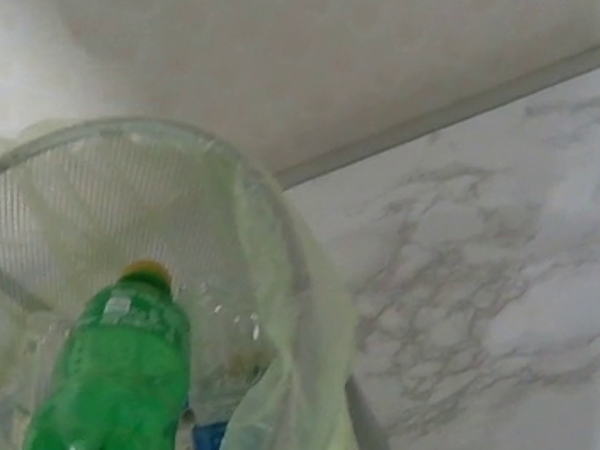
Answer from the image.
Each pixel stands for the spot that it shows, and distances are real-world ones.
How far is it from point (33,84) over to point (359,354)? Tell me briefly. The Euclidean distance from point (33,84) to point (359,354) measures 13.8 inches.
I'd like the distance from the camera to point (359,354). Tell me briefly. The distance between the lens and point (359,354) is 21.0 inches.
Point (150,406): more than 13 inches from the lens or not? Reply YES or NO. NO
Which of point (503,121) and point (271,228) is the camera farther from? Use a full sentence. As for point (503,121) and point (271,228), the farther away is point (503,121).
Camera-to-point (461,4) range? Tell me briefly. The z-distance from the camera to point (461,4) is 23.0 inches.
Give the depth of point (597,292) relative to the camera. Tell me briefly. Point (597,292) has a depth from the camera of 19.7 inches.
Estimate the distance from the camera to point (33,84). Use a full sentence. From the viewpoint of this photo, point (33,84) is 21.5 inches away.
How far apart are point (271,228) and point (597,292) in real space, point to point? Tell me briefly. Point (271,228) and point (597,292) sit about 13.0 inches from each other.
